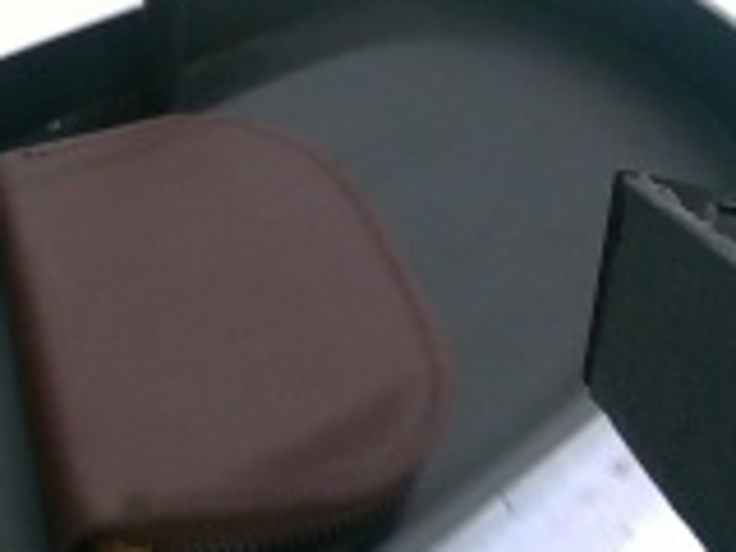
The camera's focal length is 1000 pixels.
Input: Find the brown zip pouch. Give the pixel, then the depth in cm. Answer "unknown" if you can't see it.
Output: column 200, row 338, 19.9 centimetres
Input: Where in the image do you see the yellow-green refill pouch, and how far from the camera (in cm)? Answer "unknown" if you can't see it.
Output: unknown
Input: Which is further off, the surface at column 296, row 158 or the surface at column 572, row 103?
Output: surface at column 572, row 103
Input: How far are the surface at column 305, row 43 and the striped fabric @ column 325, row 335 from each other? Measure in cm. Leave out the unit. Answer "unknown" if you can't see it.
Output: unknown
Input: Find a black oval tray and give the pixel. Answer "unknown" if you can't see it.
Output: column 673, row 25
